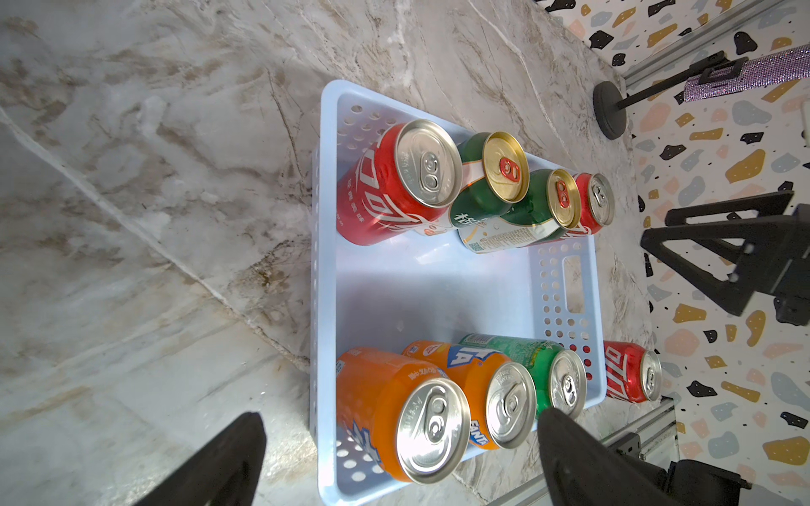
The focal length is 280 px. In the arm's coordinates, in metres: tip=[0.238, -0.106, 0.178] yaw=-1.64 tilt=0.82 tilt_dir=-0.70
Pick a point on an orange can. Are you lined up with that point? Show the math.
Orange can: pixel (403, 410)
Where the gripper would land, going straight down: (322, 378)
Error right in the image ≈ 0.035 m
Error up in the image ≈ -0.014 m
Image right, in the arm's axes = (cos(yaw), sin(yaw)) = (cos(-1.64), sin(-1.64)) = (-0.069, -0.998)
Image up, in the arm's axes = (-sin(yaw), cos(yaw)) = (0.998, -0.069)
Move = error right × image right + error up × image up = 0.035 × (-0.069, -0.998) + (-0.014) × (0.998, -0.069) = (-0.016, -0.034) m
New position = tip + move = (0.238, -0.106) + (-0.016, -0.034) = (0.222, -0.140) m
Distance to move = √((-0.016)² + (-0.034)²) = 0.038 m
Lined up (within 0.02 m)? 0.038 ≥ 0.02, so no
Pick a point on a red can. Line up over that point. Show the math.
Red can: pixel (400, 187)
Where the gripper would land, going straight down: (322, 378)
Error right in the image ≈ 0.033 m
Error up in the image ≈ 0.105 m
Image right, in the arm's axes = (cos(yaw), sin(yaw)) = (cos(-1.64), sin(-1.64)) = (-0.069, -0.998)
Image up, in the arm's axes = (-sin(yaw), cos(yaw)) = (0.998, -0.069)
Move = error right × image right + error up × image up = 0.033 × (-0.069, -0.998) + 0.105 × (0.998, -0.069) = (0.103, -0.040) m
New position = tip + move = (0.238, -0.106) + (0.103, -0.040) = (0.341, -0.146) m
Distance to move = √(0.103² + (-0.040)²) = 0.110 m
Already lined up (within 0.02 m)? 0.110 ≥ 0.02, so no
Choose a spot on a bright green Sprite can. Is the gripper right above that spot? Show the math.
Bright green Sprite can: pixel (555, 366)
Where the gripper would land, going straight down: (322, 378)
Error right in the image ≈ 0.182 m
Error up in the image ≈ -0.005 m (as if seen from straight overhead; perspective puts the point's pixel above the landing spot)
Image right, in the arm's axes = (cos(yaw), sin(yaw)) = (cos(-1.64), sin(-1.64)) = (-0.069, -0.998)
Image up, in the arm's axes = (-sin(yaw), cos(yaw)) = (0.998, -0.069)
Move = error right × image right + error up × image up = 0.182 × (-0.069, -0.998) + (-0.005) × (0.998, -0.069) = (-0.018, -0.181) m
New position = tip + move = (0.238, -0.106) + (-0.018, -0.181) = (0.220, -0.287) m
Distance to move = √((-0.018)² + (-0.181)²) = 0.182 m
Lined up (within 0.02 m)? 0.182 ≥ 0.02, so no
